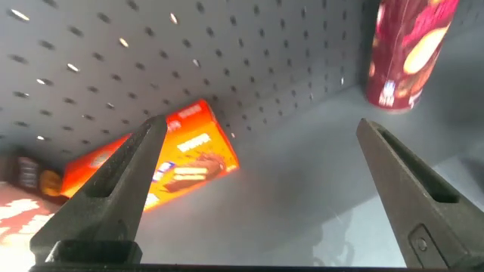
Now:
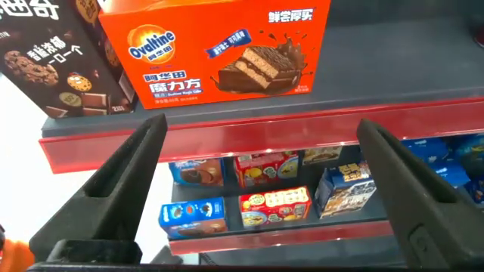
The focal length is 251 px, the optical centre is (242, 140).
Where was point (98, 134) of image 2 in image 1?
out of view
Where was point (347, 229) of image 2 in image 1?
out of view
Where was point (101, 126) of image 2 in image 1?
out of view
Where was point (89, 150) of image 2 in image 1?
out of view
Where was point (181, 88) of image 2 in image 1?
out of view
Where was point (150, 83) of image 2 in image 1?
out of view
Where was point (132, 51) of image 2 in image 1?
out of view
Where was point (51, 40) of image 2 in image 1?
out of view
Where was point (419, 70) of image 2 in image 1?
out of view
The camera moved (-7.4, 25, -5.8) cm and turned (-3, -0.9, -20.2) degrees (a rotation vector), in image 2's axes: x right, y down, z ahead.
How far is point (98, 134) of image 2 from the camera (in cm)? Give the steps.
Match in image 1: out of view, so can't triangulate
Estimated depth ≈ 24.3 cm
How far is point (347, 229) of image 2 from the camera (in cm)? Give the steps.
Match in image 1: out of view, so can't triangulate
Estimated depth ≈ 56.5 cm
